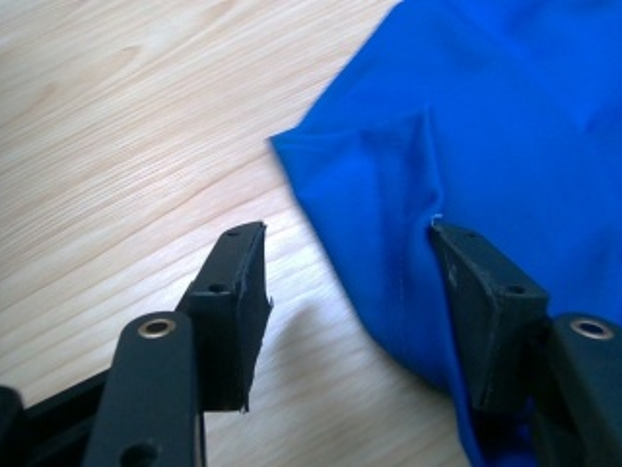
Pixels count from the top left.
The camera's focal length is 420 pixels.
**Find the distance between point 418,39 and the camera. Give it in mm.**
161 mm.

**Point 193,176 is how far from the camera, in mm?**
149 mm.

**How far away from the viewer does point 459,265 sit, in mm?**
83 mm.

**What's the distance from my viewpoint to point 566,121, in mm?**
120 mm.

**What's the difference between how far point 181,80 is and how far point 337,253 is from the camera, in mm?**
65 mm.

**Work out how far point 418,39 is from point 459,265. Give it in mm.**
113 mm.

**Distance of point 504,411 from the lens, in mm?**
73 mm.

